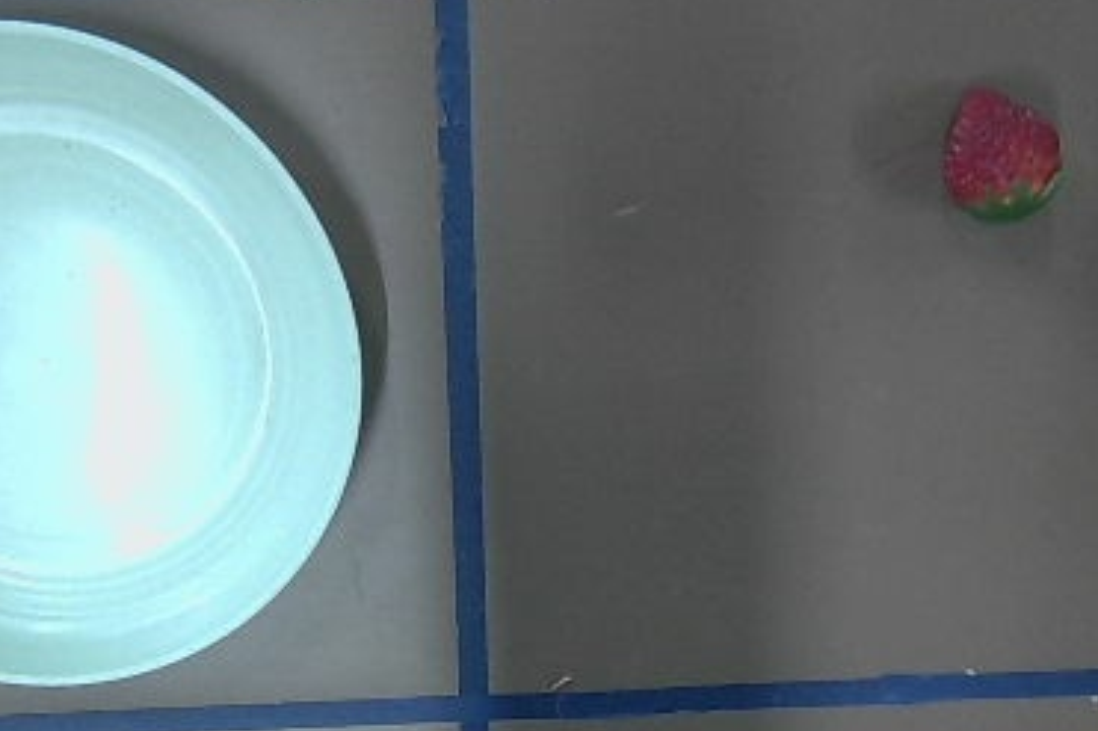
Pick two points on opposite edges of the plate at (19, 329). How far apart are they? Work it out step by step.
True size ≈ 20.0 cm
Opposite edges: (22, 22), (22, 682)
Apparent size = 682 - 22 = 660 px
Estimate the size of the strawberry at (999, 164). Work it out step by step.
True size ≈ 3.3 cm
Opposite edges: (977, 217), (1024, 105)
Apparent size = √((1024 - 977)² + (217 - 105)²) = 121 px
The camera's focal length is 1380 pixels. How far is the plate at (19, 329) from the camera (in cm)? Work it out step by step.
Distance from the camera = focal length × true size / apparent size = 1380 × 20.0 / 660 = 41.8 cm
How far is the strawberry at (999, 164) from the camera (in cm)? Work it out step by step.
Distance from the camera = focal length × true size / apparent size = 1380 × 3.3 / 121 = 37.6 cm
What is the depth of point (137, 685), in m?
0.466
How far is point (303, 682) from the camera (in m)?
0.466
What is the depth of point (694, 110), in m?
0.408
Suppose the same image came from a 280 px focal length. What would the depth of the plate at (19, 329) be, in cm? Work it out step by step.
Distance from the camera = focal length × true size / apparent size = 280 × 20.0 / 660 = 8.5 cm
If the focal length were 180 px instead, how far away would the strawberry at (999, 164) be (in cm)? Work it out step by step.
Distance from the camera = focal length × true size / apparent size = 180 × 3.3 / 121 = 4.9 cm
